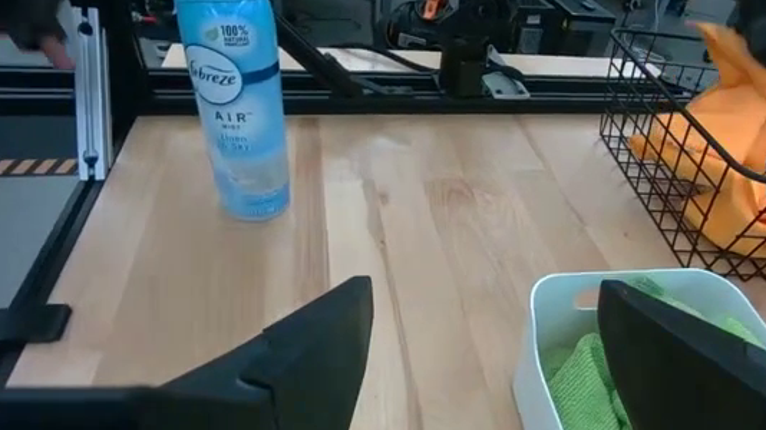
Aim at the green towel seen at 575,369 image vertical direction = Down
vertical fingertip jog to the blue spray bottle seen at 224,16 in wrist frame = 0.070m up
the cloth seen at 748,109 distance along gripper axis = 0.337m
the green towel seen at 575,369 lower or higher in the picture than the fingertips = Lower
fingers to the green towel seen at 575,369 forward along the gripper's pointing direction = 0.112m
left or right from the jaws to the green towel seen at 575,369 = Right
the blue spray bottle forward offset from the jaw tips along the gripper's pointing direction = 0.205m
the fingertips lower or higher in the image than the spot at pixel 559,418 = Higher
